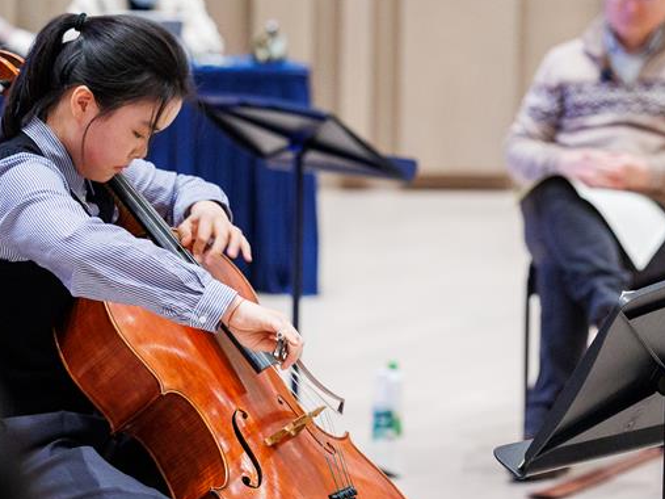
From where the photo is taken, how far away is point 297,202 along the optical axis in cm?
871

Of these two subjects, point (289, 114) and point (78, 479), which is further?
point (289, 114)

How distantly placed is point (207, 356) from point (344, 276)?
33.3ft

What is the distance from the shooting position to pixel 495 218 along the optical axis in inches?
733

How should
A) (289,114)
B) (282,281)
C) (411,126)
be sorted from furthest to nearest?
1. (411,126)
2. (282,281)
3. (289,114)

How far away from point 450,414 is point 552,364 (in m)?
1.11

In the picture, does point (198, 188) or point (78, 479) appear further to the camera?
point (198, 188)

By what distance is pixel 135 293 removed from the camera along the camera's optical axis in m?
4.48

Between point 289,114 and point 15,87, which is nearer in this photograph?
point 15,87

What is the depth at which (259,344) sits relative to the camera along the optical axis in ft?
15.0

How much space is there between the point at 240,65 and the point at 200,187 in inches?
333

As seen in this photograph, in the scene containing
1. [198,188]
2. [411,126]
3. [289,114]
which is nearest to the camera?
[198,188]

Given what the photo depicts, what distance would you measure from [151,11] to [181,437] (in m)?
11.1

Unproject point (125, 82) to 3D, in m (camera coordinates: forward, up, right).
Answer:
(4.67, 0.23, -0.28)

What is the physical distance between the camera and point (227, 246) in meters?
5.18

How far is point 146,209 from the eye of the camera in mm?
4970

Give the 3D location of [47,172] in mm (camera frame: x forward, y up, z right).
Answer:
(4635, 104, -388)

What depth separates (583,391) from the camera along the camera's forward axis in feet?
14.9

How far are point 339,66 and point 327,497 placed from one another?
1609 cm

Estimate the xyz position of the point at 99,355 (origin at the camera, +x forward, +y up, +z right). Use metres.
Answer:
(4.64, -0.14, -0.32)

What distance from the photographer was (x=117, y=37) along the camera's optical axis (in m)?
4.68

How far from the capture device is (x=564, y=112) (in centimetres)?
979

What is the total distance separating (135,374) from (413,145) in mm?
16109
